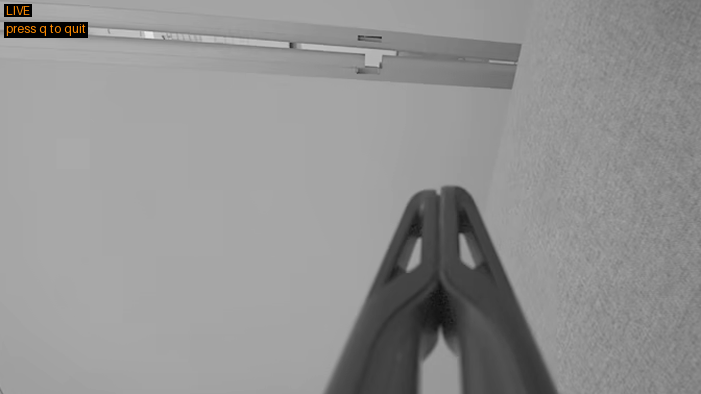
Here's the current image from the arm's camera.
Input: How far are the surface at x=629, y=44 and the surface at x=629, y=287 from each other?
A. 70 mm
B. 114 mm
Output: B. 114 mm
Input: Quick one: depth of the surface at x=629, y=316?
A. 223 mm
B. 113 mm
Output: A. 223 mm
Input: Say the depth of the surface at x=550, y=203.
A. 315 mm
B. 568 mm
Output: A. 315 mm
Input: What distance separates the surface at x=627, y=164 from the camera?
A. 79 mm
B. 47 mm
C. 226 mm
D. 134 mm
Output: C. 226 mm
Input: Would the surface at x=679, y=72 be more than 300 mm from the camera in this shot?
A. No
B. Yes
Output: A. No
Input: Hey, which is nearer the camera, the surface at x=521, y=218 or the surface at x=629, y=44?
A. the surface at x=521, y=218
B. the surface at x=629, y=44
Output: B. the surface at x=629, y=44
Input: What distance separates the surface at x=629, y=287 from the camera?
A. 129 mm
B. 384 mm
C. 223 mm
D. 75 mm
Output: C. 223 mm
